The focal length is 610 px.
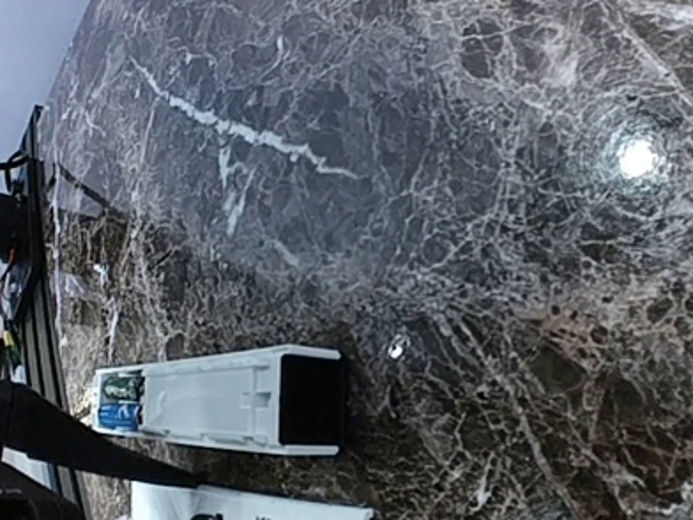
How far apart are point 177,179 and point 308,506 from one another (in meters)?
0.175

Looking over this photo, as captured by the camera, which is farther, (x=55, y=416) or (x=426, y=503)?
(x=55, y=416)

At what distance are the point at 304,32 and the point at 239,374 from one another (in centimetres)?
13.6

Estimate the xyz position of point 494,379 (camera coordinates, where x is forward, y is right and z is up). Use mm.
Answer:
(136, 34, -28)

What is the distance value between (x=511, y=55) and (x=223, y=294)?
0.139m

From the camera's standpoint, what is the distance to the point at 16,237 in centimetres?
50.4

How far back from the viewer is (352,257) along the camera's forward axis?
0.592 ft

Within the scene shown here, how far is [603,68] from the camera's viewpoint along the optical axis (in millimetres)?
128

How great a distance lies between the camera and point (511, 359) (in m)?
0.133

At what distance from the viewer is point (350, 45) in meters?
0.202

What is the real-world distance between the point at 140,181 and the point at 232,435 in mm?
201

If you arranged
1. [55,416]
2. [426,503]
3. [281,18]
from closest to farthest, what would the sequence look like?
[426,503] < [55,416] < [281,18]

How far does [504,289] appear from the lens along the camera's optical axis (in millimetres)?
139

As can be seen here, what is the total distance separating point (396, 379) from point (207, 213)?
13.0cm

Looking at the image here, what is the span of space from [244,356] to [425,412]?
0.054 meters

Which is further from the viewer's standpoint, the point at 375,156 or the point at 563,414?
the point at 375,156

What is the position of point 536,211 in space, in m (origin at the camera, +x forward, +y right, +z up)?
(0.136, 0.044, 0.011)

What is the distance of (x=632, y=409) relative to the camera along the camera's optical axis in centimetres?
10.9

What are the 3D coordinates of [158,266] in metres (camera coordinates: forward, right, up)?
(0.282, -0.090, -0.003)

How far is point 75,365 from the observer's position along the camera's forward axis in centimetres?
35.0

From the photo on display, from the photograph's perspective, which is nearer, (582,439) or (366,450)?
(582,439)

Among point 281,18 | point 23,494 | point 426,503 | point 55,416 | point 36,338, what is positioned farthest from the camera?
point 36,338

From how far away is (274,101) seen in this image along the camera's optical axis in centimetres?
23.1
